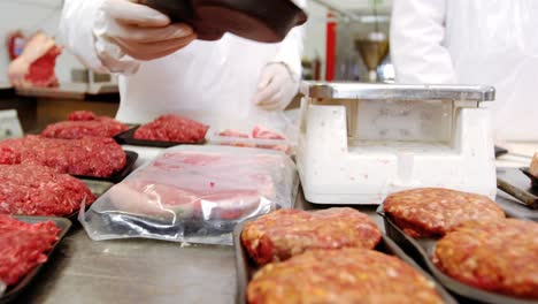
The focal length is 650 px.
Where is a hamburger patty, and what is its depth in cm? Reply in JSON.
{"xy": [307, 233], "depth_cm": 58.2}
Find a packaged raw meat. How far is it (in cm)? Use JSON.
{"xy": [193, 194], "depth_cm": 72.5}
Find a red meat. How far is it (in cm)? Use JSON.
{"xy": [198, 187], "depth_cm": 75.5}
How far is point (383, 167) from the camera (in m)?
0.784
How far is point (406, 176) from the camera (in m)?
0.790
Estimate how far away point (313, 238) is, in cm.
57.6
